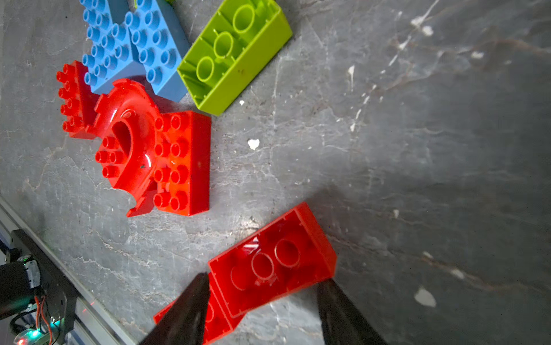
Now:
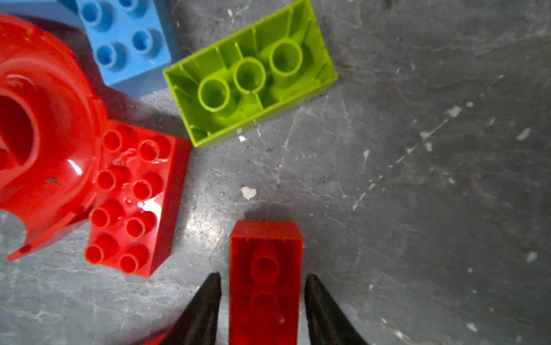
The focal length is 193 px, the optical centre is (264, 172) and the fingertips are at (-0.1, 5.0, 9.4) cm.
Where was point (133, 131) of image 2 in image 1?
[169, 115]
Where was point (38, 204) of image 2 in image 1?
[138, 183]
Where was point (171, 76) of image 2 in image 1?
[181, 70]
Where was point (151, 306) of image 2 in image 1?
[203, 252]
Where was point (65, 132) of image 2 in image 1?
[145, 135]
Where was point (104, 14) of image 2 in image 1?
[149, 54]
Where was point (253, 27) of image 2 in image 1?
[218, 11]
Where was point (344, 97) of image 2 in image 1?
[316, 30]
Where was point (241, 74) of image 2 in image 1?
[219, 47]
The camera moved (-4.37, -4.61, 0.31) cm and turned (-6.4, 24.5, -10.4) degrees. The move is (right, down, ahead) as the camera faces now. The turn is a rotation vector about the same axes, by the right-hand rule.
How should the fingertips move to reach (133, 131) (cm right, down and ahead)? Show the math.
Same point in image 1: (169, 115)
Lens distortion: small
With the camera's turn undone = (169, 115) rotated by (6.4, -24.5, 10.4) degrees = (40, 27)
Shift in y = 27 - 131 = -104 px
Pixels from centre = 27 - 172 = -145 px
Depth = (focal length * move down - pixels from centre * move ahead) / shift = (193 * (-4.61) - (-145) * 0.31) / (-104) = (-889.73 - (-44.95)) / (-104) = -844.78 / (-104) = 8.1 cm
Right of the camera = (x - centre x) * depth / focal length = (133 - 264) * 8.1 / 193 = -5.5 cm
Down from the camera = (y - centre y) * depth / focal length = (131 - 172) * 8.1 / 193 = -1.7 cm
From the fingertips = (right, down, depth) - fingertips = (-5.5, -1.7, 8.1) - (-0.1, 5.0, 9.4) = (-5.4, -6.7, -1.3) cm
If I closed now, would that point be between the fingertips? no
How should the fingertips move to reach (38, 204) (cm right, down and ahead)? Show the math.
Same point in image 1: (138, 183)
Lens distortion: small
With the camera's turn undone = (138, 183) rotated by (6.4, -24.5, 10.4) degrees = (-40, 114)
Shift in y = 114 - 204 = -90 px
Pixels from centre = 114 - 172 = -58 px
Depth = (focal length * move down - pixels from centre * move ahead) / shift = (193 * (-4.61) - (-58) * 0.31) / (-90) = (-889.73 - (-17.98)) / (-90) = -871.75 / (-90) = 9.7 cm
Right of the camera = (x - centre x) * depth / focal length = (38 - 264) * 9.7 / 193 = -11.4 cm
Down from the camera = (y - centre y) * depth / focal length = (204 - 172) * 9.7 / 193 = 1.6 cm
From the fingertips = (right, down, depth) - fingertips = (-11.4, 1.6, 9.7) - (-0.1, 5.0, 9.4) = (-11.3, -3.4, 0.3) cm
If I closed now, would that point be between the fingertips? no
